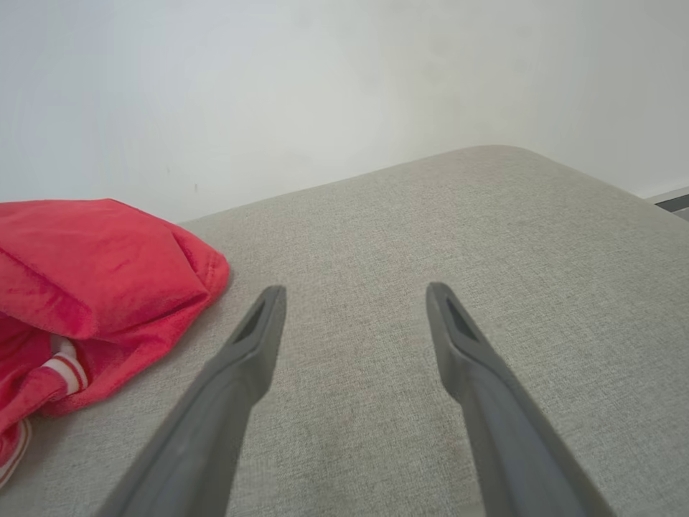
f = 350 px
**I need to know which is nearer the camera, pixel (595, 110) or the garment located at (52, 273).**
the garment located at (52, 273)

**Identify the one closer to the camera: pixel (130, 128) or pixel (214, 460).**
pixel (214, 460)

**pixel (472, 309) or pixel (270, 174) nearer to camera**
pixel (472, 309)

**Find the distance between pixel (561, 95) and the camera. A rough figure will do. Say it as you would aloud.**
fifty-nine centimetres

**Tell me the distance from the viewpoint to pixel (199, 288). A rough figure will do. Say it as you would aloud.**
twenty-three centimetres

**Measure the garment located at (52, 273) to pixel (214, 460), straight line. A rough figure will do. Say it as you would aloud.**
nineteen centimetres

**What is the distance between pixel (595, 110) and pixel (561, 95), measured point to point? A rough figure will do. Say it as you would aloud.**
eight centimetres

